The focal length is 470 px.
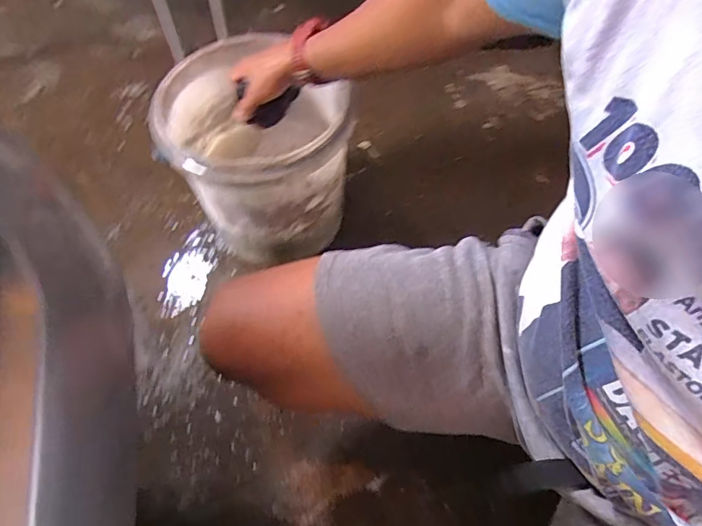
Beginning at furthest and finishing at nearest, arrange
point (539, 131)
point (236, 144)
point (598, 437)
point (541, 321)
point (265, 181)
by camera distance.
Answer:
1. point (539, 131)
2. point (236, 144)
3. point (265, 181)
4. point (541, 321)
5. point (598, 437)

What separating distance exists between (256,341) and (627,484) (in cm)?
34.6

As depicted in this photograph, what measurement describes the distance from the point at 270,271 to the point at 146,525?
45.0 centimetres

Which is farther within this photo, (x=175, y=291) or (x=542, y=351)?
(x=175, y=291)

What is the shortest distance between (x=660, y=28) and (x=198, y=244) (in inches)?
32.98

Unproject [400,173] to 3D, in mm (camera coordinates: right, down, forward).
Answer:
(111, -202, 1047)

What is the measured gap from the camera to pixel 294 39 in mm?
565

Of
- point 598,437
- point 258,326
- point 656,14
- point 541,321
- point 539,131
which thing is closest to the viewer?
point 656,14

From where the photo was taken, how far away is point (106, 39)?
129.1 centimetres

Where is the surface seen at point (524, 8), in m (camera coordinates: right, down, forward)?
(0.126, -0.185, 0.339)

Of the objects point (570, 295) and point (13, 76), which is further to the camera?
point (13, 76)

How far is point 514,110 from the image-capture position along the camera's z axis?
106.7cm

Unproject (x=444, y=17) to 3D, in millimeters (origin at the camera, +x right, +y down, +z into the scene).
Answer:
(89, -232, 442)

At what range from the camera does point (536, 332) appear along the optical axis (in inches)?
16.45

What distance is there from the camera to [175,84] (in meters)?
0.721

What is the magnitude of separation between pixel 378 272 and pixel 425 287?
0.171ft

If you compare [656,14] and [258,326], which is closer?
[656,14]

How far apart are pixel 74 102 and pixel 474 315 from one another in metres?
1.126

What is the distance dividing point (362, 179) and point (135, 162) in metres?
0.520

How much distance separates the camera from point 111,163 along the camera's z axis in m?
1.057

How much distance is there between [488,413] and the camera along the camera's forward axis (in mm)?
505

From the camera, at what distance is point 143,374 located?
818 millimetres

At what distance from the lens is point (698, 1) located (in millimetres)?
206
